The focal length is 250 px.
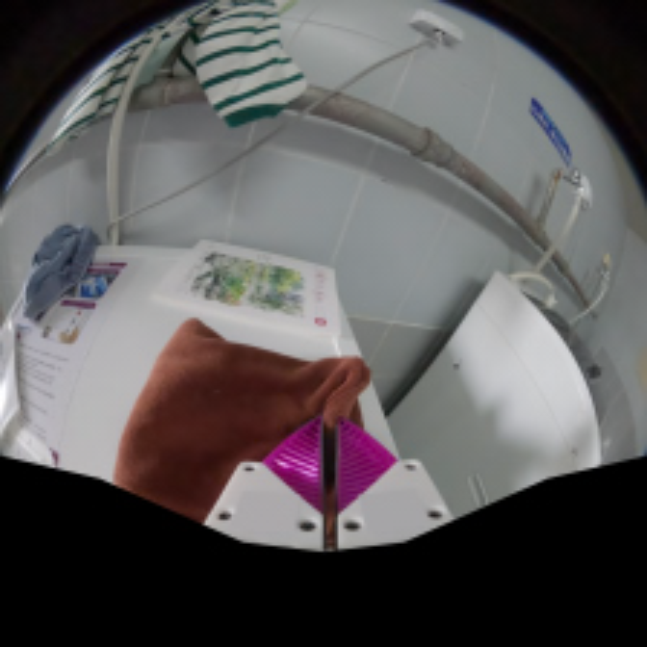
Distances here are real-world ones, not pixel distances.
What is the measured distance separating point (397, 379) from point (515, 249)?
55.1cm

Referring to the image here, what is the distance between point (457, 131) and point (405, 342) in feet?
1.794

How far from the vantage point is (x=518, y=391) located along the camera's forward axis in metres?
0.352

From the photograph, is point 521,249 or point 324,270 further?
point 521,249

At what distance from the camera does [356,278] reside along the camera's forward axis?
50.9 cm

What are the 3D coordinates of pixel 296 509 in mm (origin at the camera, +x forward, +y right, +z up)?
(68, -10, -64)

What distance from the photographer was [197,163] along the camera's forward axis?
0.303 metres

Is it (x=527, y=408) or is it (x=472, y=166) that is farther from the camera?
(x=527, y=408)

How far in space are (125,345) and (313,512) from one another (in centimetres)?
24.1

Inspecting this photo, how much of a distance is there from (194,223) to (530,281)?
803 millimetres

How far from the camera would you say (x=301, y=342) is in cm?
28.4

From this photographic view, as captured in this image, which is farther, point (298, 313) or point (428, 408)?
point (428, 408)

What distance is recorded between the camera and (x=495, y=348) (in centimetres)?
43.0

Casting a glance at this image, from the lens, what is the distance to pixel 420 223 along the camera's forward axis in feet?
1.470

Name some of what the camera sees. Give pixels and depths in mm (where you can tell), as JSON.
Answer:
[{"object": "grey cloth", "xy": [56, 267]}, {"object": "green-striped garment", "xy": [238, 59]}, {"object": "brown towel", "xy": [238, 411], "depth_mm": 161}, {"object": "white table", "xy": [131, 324], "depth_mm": 219}]

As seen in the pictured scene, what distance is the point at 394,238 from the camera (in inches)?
18.19

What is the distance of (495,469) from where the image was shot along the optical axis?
348 millimetres

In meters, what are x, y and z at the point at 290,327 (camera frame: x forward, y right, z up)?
(0.290, -0.039, -0.006)
